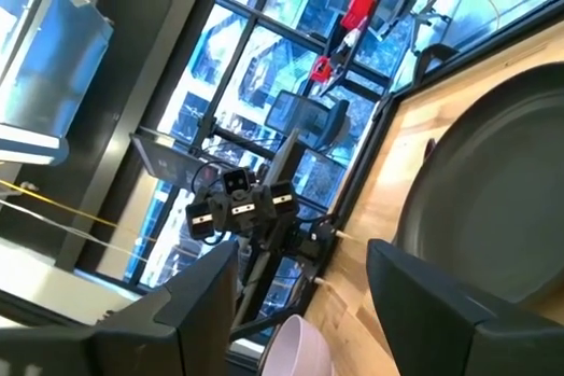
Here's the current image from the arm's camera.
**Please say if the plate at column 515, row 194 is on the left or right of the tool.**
The answer is right.

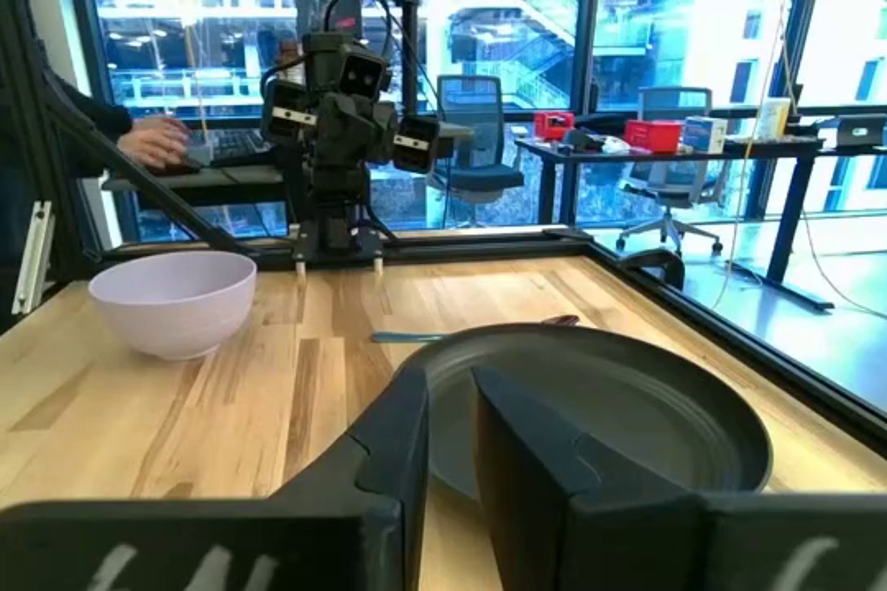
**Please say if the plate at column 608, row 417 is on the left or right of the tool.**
The answer is right.

